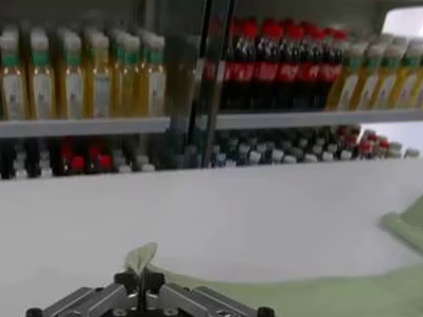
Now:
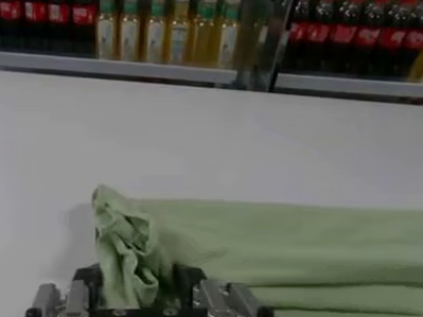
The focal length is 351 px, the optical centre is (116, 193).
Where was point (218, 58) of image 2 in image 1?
[149, 106]
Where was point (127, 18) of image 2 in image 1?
[38, 71]
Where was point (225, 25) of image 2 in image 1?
[151, 71]
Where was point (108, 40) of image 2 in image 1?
[18, 98]
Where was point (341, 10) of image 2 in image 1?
[261, 48]
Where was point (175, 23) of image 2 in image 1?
[96, 72]
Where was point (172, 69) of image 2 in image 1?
[98, 123]
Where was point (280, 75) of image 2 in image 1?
[218, 117]
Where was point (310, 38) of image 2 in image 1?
[237, 78]
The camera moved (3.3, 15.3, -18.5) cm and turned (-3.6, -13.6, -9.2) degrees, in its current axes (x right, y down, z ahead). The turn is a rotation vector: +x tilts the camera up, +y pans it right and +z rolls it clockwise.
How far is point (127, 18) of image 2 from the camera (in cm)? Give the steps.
Match in image 1: (38, 71)
Lens distortion: small
Corrected for the turn = (38, 71) rotated by (3.6, 13.6, 9.2) degrees = (144, 44)
Disparity in y = 44 - 18 = 26 px
Pixels from centre = 44 - 193 = -149 px
Depth = (focal length · move down - pixels from centre · move ahead) / disparity = (351 · 15.3 - (-149) · (-18.5)) / 26 = (5370.3 - 2756.5) / 26 = 2613.8 / 26 = 100.5 cm
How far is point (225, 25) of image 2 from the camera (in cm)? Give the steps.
Match in image 1: (151, 71)
Lens distortion: small
Corrected for the turn = (151, 71) rotated by (3.6, 13.6, 9.2) degrees = (264, 52)
Disparity in x = 264 - 225 = 39 px
Pixels from centre = 264 - 116 = 148 px
Depth = (focal length · move right - pixels from centre · move ahead) / disparity = (351 · 3.3 - 148 · (-18.5)) / 39 = (1158.3 - (-2738)) / 39 = 3896.3 / 39 = 99.9 cm
